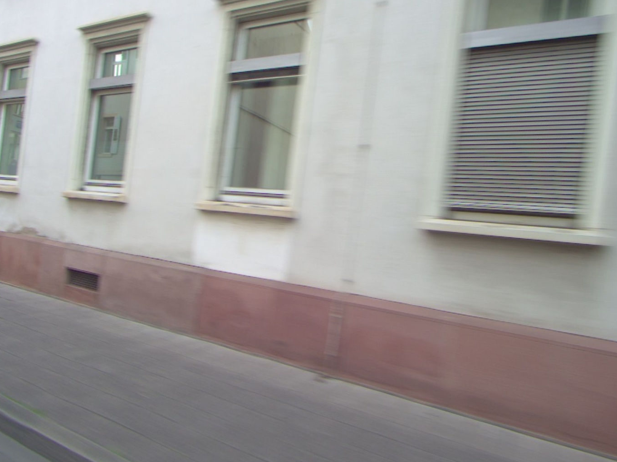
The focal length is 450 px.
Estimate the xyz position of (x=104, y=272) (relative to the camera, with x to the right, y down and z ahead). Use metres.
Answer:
(-3.08, 0.61, 6.65)

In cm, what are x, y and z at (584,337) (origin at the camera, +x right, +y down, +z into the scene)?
(229, 86, 375)

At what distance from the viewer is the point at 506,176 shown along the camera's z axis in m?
4.27

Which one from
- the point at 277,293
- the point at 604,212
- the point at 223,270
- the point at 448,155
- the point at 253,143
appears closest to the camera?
the point at 604,212

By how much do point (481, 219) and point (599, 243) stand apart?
999 mm

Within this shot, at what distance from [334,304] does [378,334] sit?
0.57 metres

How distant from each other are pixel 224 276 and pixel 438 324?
2.67 metres

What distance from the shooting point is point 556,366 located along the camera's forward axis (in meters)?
3.76

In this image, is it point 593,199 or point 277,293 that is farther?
point 277,293

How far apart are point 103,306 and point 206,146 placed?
2.87m

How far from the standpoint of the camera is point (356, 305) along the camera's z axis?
4.67m

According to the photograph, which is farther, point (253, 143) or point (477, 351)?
point (253, 143)

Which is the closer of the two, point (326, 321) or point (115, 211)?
point (326, 321)

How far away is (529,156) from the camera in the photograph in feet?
13.7

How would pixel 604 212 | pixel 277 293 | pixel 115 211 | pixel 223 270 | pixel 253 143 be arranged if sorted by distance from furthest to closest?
pixel 253 143 → pixel 115 211 → pixel 223 270 → pixel 277 293 → pixel 604 212

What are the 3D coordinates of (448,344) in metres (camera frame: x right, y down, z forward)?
(1.31, 1.03, 4.18)

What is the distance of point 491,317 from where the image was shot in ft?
13.5

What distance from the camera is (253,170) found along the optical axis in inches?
349

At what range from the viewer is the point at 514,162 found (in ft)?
13.9

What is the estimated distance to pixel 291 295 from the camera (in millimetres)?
5059

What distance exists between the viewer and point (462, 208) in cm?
443

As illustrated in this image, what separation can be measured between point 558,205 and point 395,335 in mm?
1855

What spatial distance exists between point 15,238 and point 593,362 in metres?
8.75
